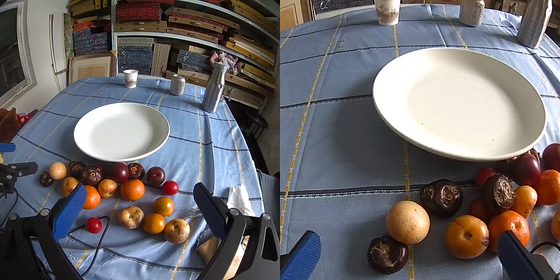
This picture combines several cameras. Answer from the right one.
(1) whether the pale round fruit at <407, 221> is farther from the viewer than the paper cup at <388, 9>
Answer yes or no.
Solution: no
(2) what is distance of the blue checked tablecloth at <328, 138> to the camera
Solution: I'd say 0.287 meters.
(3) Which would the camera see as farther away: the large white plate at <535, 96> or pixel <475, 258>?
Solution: The large white plate at <535, 96> is further away.
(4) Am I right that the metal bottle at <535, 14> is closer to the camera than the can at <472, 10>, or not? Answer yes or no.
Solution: yes
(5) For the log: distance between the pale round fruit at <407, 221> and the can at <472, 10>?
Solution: I get 0.555 meters.
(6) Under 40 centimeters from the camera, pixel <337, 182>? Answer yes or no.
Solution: yes
